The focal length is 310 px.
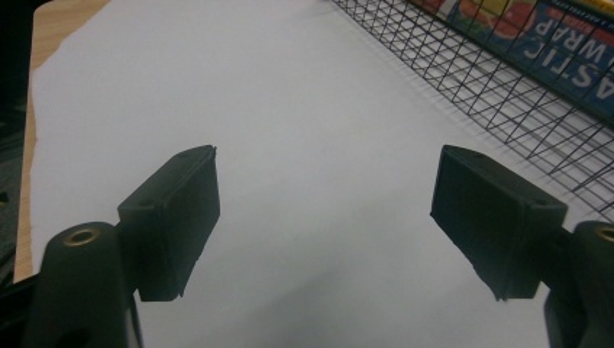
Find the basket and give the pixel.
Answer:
(507,93)

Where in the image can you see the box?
(565,50)

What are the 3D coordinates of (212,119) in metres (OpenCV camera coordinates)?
(-0.059, -0.034, 0.197)

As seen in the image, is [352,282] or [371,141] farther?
[371,141]

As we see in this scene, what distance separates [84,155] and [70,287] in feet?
0.511

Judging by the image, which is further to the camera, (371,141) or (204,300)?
(371,141)

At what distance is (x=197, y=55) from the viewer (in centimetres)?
24.3

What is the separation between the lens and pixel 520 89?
0.210 m

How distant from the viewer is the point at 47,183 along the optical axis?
0.167 meters

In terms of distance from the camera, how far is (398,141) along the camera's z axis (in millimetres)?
182

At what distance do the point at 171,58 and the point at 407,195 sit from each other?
202 mm

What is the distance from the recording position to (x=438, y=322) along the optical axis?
4.77 inches

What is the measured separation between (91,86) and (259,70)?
0.393 feet

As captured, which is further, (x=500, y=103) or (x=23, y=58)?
(x=23, y=58)

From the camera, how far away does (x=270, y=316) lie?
0.123 metres

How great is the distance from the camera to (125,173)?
0.558 ft

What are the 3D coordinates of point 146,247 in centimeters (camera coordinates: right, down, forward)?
(-3.6, 1.7, 7.0)

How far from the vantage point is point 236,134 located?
188mm

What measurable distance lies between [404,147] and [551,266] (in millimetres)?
116
